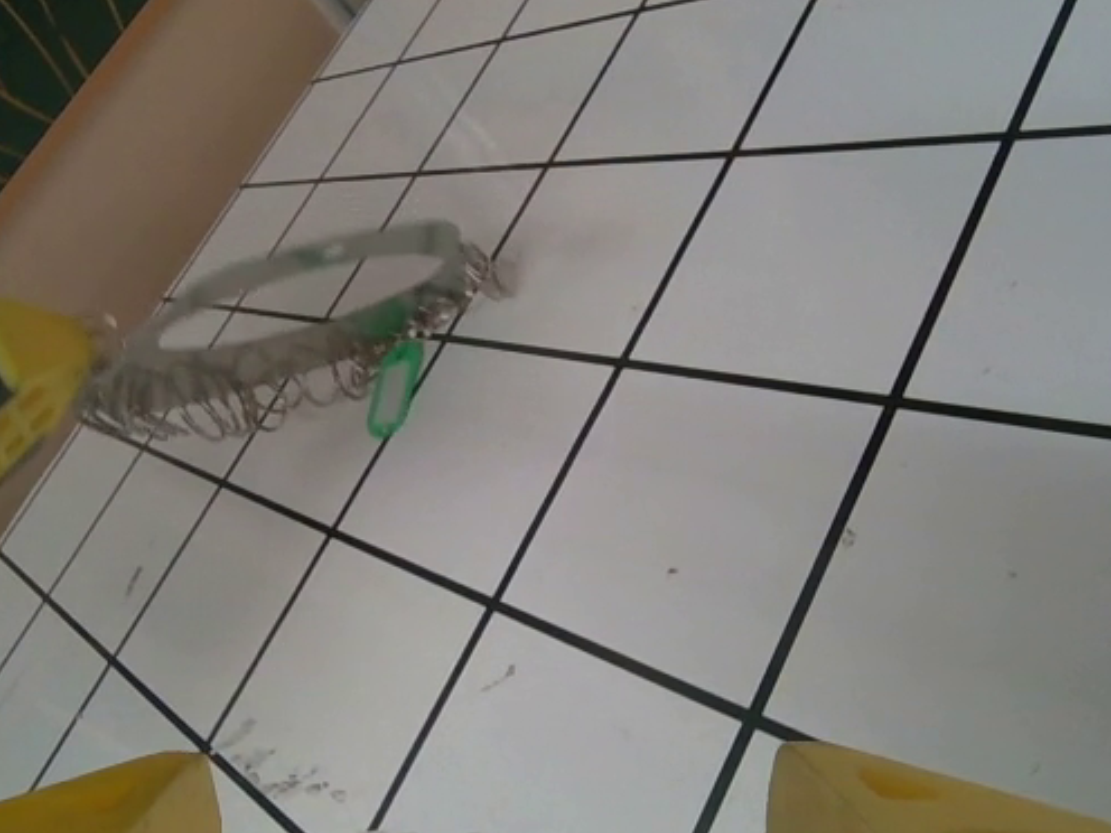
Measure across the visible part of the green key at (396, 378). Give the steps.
True size ≈ 4.9 cm
Edge pixels: (377, 439), (408, 341)
Apparent size = sqrt((408 - 377)^2 + (439 - 341)^2) = 103 px
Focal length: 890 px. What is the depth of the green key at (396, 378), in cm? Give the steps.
Depth = focal length * true size / apparent size = 890 * 4.9 / 103 = 42.3 cm
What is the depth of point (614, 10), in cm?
45.5
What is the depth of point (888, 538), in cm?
23.6
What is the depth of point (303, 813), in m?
0.307
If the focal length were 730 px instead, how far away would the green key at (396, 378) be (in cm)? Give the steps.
Depth = focal length * true size / apparent size = 730 * 4.9 / 103 = 34.7 cm
